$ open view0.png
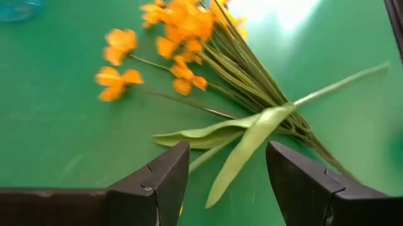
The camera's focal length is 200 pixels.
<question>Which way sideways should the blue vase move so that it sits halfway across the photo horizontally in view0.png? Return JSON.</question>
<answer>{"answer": "right"}</answer>
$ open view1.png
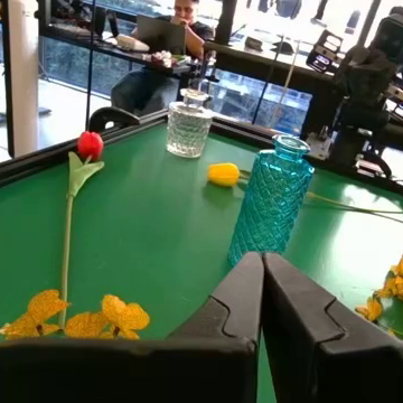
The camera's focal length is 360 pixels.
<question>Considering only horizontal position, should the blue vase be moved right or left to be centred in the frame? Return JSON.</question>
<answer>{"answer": "left"}</answer>
